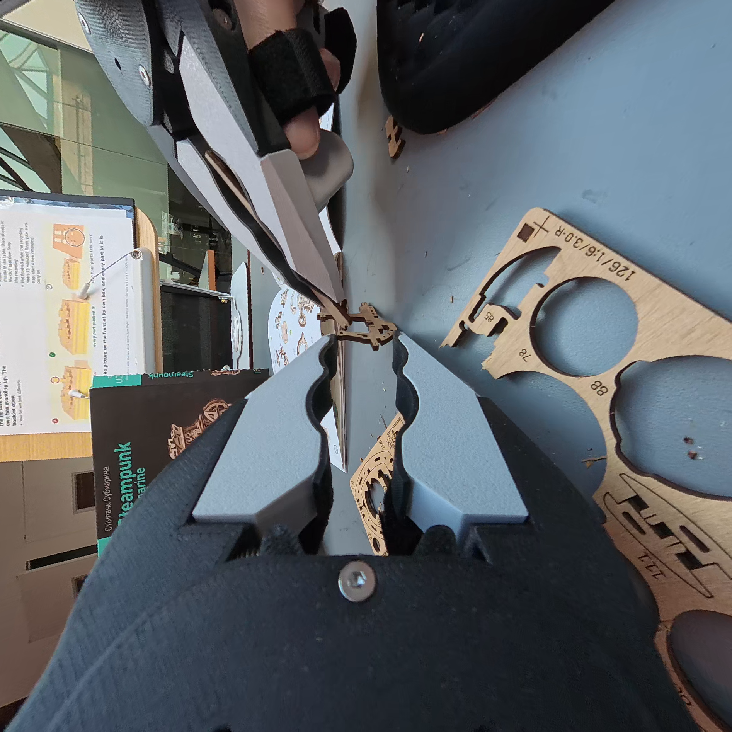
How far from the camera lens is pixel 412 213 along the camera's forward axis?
0.148m

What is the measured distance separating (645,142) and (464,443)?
0.276 ft

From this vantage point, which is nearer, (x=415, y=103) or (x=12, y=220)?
(x=415, y=103)

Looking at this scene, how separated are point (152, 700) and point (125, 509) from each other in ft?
1.178

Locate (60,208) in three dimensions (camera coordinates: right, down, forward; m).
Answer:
(-0.386, -0.199, 0.394)

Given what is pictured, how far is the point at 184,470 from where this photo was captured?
0.073 meters

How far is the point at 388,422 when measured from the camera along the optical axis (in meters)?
0.171

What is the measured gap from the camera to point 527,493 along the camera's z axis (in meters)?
0.067

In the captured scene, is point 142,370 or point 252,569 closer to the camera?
point 252,569

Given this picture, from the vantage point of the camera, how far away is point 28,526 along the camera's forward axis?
11.257 ft

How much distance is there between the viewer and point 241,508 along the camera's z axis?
0.213 feet

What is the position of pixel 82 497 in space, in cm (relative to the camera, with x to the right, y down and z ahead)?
(-331.4, 154.4, 366.3)

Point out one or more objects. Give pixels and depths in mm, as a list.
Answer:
- black kit box [164, 426]: 325 mm

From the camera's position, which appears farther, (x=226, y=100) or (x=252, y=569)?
(x=226, y=100)

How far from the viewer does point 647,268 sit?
0.244ft

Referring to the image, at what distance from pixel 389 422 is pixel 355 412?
0.123 feet

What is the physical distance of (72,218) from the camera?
39.7cm

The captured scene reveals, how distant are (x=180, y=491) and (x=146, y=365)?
1.386 ft
